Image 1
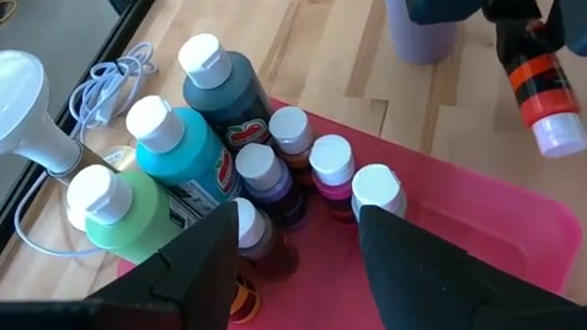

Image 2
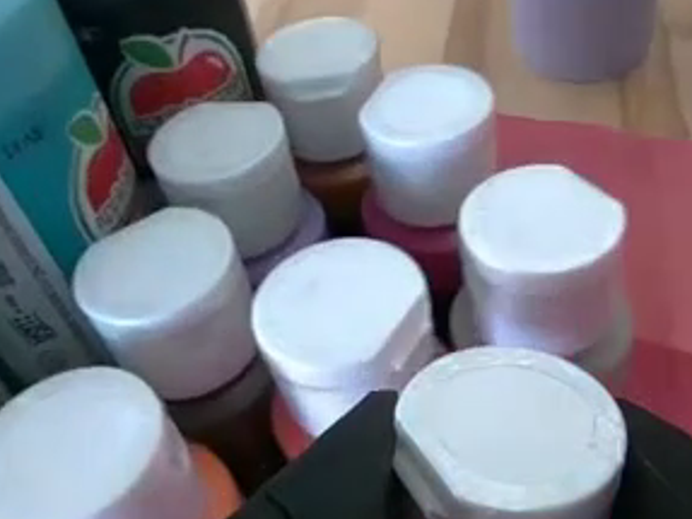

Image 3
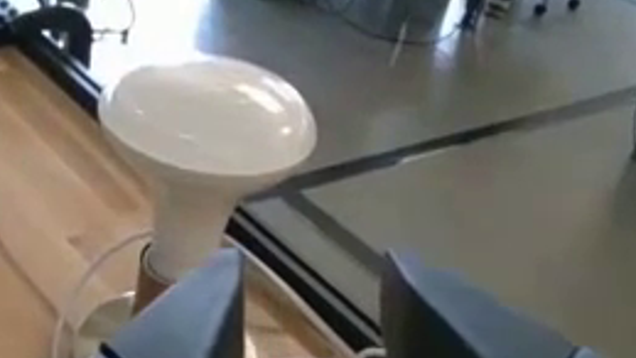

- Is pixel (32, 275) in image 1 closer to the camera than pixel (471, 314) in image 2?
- no
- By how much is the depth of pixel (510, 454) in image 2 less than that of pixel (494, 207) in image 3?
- 2.410 m
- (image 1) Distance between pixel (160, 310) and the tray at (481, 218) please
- 0.292 m
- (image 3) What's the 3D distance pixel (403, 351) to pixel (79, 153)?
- 0.537 m
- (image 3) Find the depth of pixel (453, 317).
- 0.083 m
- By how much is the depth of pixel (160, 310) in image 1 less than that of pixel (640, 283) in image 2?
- 0.159 m
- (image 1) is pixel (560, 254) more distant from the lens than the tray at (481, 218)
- no
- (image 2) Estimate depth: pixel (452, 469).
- 0.081 m
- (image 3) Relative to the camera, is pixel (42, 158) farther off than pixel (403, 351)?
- yes
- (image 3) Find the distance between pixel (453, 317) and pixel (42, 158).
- 0.541 m
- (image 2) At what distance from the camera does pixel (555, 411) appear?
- 0.086 m
